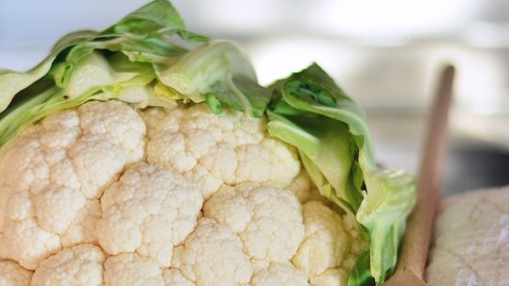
Relative to the camera, the surface at <223, 233> sits at a depth of 63.5 cm.
The cauliflower at <150, 221> has a depth from the camera of 62.8 cm.
In camera coordinates, the wooden spoon handle at <427, 180> has a depth of 71.5 cm.
